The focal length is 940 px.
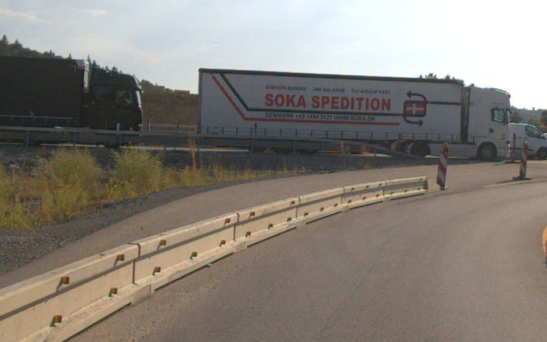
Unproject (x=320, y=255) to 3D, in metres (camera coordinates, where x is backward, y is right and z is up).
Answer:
(-12.90, 0.65, -1.10)

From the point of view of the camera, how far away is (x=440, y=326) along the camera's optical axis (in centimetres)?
805

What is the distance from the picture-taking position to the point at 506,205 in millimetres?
25113

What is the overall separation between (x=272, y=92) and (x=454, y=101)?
966cm

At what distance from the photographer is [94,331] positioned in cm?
766

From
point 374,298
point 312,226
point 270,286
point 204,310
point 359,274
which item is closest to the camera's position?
point 204,310

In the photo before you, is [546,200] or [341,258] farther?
[546,200]

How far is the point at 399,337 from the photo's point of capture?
297 inches

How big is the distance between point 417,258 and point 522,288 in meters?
2.72

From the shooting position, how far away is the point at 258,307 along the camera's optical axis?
879 centimetres

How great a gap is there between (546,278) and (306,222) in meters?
6.55

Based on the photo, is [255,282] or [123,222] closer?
[255,282]

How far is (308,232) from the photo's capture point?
15940 millimetres

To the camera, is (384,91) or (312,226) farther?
(384,91)

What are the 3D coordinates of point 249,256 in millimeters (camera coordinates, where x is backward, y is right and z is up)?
(-12593, -305, -1074)

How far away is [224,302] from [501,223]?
466 inches

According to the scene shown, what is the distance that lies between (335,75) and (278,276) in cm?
3763

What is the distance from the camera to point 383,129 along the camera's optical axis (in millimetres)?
48506

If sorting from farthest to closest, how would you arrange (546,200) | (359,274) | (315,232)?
(546,200)
(315,232)
(359,274)

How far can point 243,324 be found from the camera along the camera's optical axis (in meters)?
8.02

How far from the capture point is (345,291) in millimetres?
9815

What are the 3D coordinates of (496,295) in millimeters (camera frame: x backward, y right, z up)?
(-9955, 2404, -1282)

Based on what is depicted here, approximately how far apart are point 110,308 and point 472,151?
42.7 m
